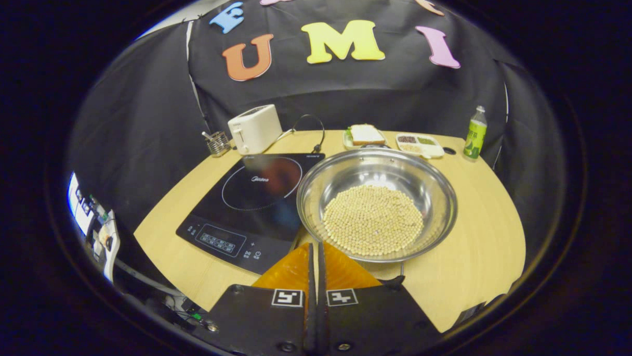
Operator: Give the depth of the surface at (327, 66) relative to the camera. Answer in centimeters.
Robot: 61.5
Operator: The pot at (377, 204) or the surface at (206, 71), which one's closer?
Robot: pot at (377, 204)
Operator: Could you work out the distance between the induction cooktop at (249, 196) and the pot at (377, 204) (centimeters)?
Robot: 25.4
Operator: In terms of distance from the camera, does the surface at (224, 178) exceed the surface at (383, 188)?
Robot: yes
